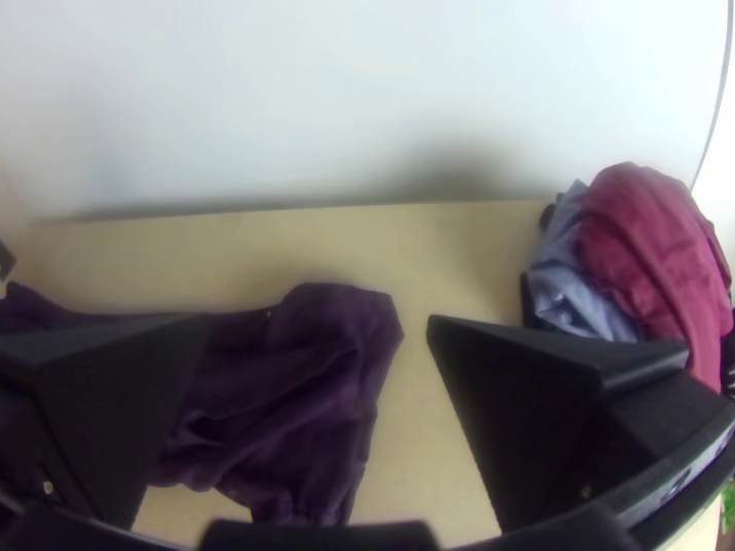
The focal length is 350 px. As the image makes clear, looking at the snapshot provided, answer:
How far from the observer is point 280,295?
39.2cm

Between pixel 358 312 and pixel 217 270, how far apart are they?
22.7 cm

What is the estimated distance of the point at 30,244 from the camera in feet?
1.781

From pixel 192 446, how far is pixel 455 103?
0.528 meters

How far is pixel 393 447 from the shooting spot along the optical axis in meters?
0.276

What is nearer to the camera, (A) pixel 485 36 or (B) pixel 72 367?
(B) pixel 72 367

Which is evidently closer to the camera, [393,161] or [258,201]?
[393,161]

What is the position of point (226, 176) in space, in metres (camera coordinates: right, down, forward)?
(-0.259, -0.181, 0.590)

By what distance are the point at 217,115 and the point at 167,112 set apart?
0.325ft

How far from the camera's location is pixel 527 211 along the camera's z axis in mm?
428

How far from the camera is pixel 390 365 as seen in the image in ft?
1.065

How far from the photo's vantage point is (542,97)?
17.16 inches

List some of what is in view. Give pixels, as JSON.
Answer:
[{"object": "pale strip", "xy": [706, 461]}]

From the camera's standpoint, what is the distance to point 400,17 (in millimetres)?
367

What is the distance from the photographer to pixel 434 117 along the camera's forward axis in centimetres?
48.7

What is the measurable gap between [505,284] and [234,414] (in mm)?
297

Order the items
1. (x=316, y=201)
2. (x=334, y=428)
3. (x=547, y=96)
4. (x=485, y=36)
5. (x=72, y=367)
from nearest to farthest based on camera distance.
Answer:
(x=72, y=367), (x=334, y=428), (x=485, y=36), (x=547, y=96), (x=316, y=201)

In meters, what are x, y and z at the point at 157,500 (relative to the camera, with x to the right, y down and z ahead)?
(-0.188, 0.227, 0.241)
